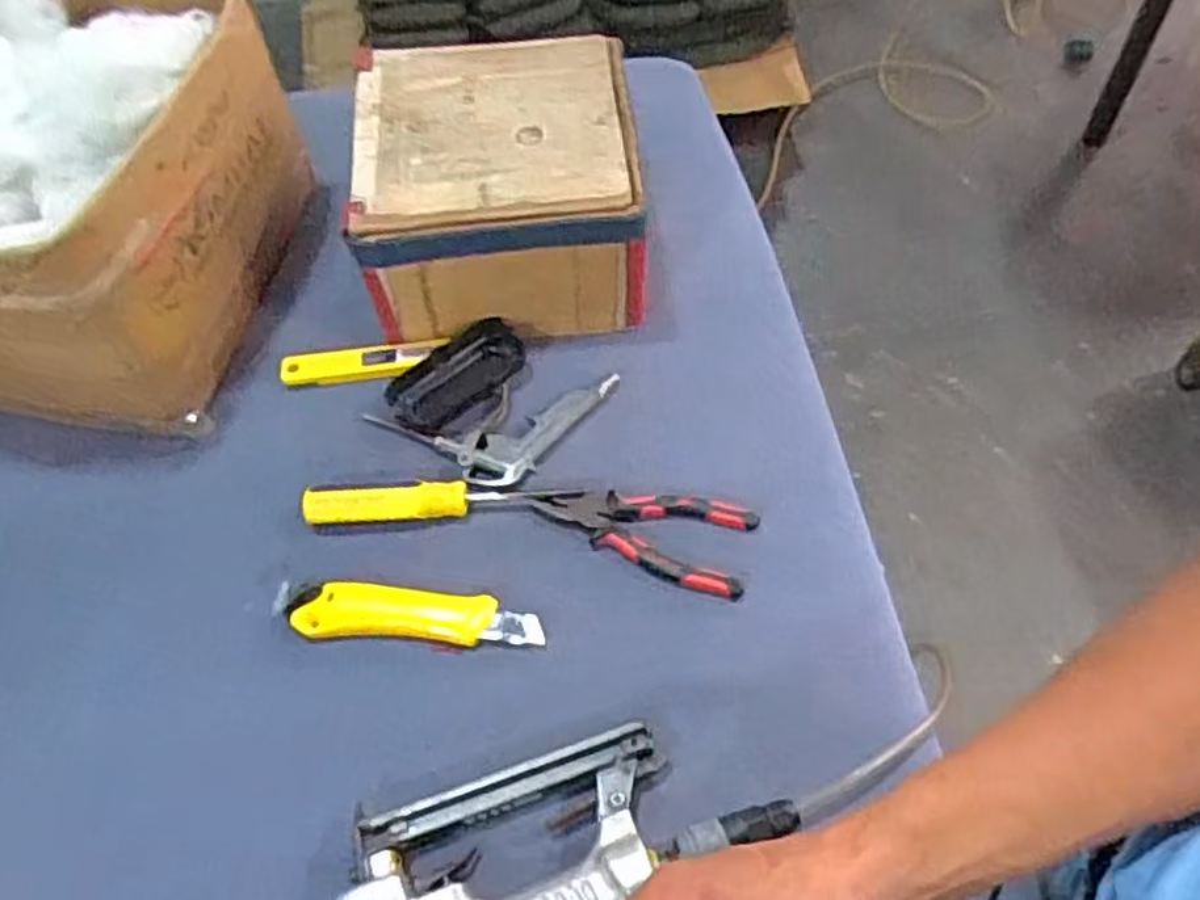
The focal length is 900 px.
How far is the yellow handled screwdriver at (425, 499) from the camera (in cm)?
63.4
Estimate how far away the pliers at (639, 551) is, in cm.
62.6
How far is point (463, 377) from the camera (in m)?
0.680
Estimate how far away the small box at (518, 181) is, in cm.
73.3
